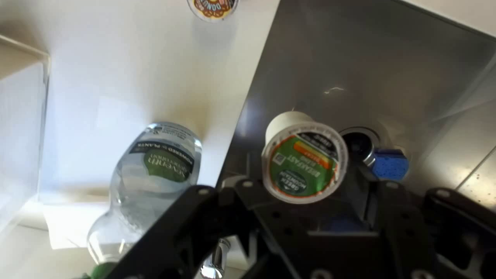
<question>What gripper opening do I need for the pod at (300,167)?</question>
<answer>5 cm.</answer>
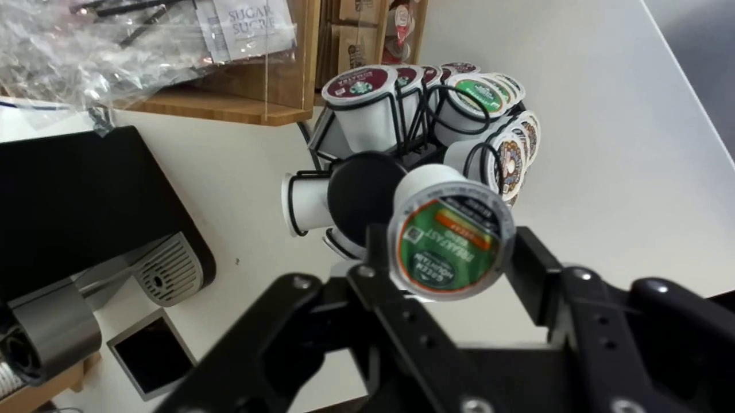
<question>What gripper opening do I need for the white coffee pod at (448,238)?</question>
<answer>5 cm.</answer>
